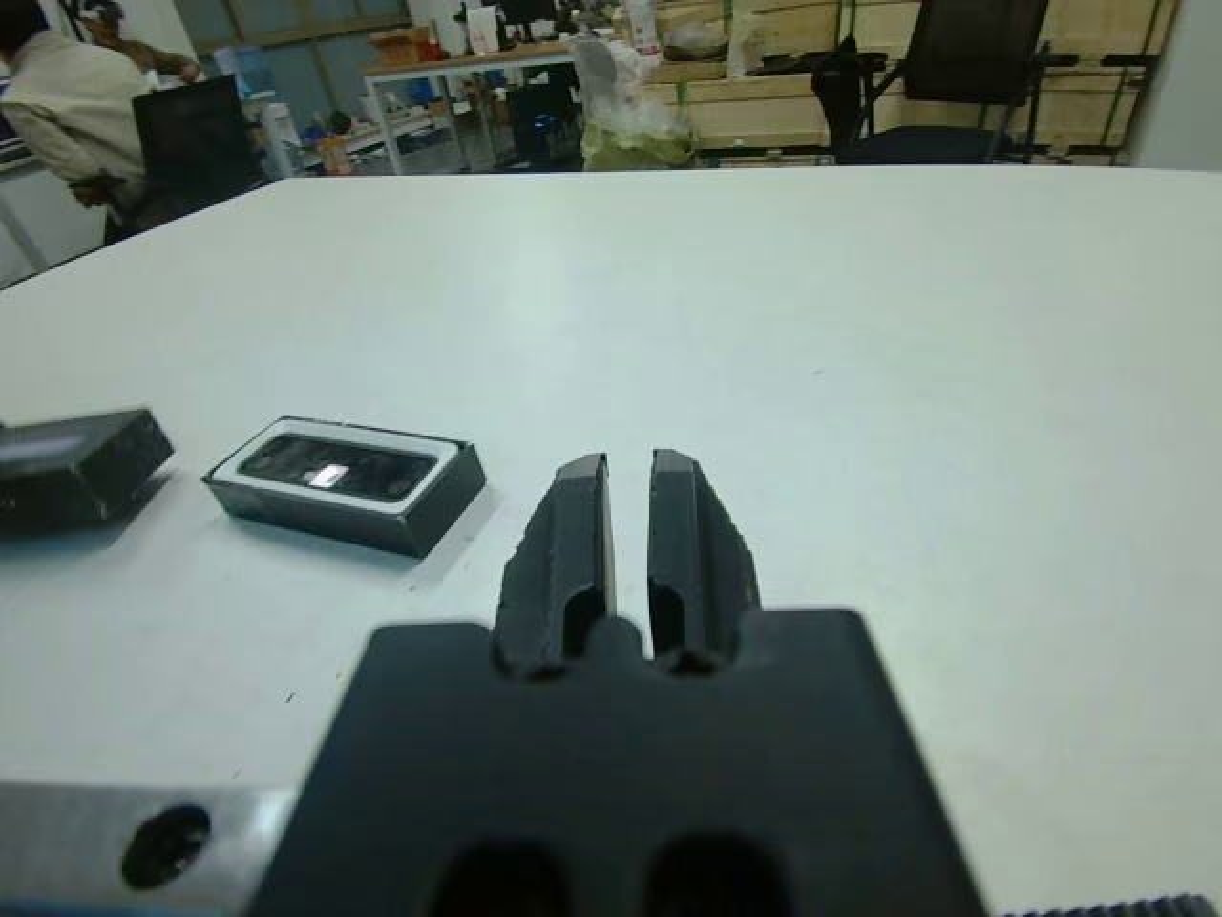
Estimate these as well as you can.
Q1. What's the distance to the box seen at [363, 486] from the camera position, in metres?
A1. 0.221 metres

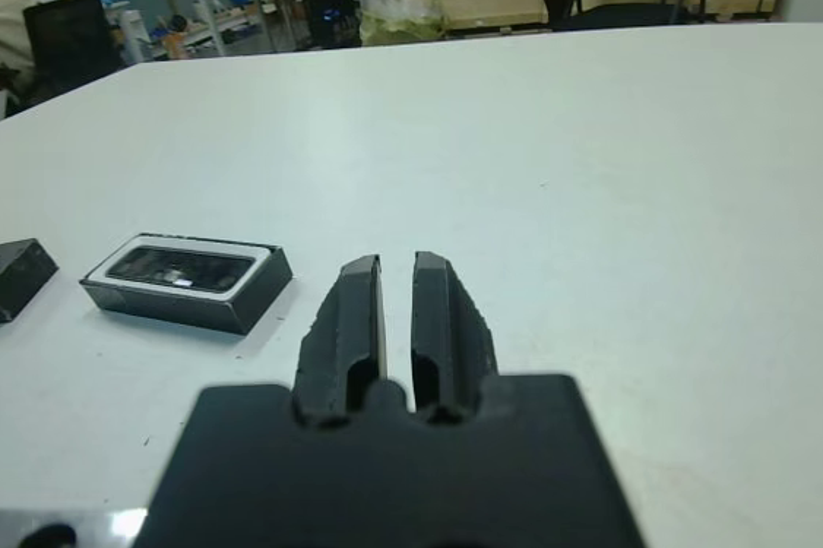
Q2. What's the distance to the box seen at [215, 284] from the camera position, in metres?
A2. 0.220 metres

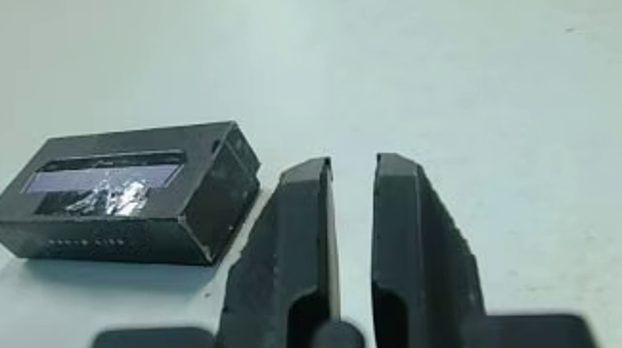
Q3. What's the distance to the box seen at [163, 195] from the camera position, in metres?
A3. 0.221 metres

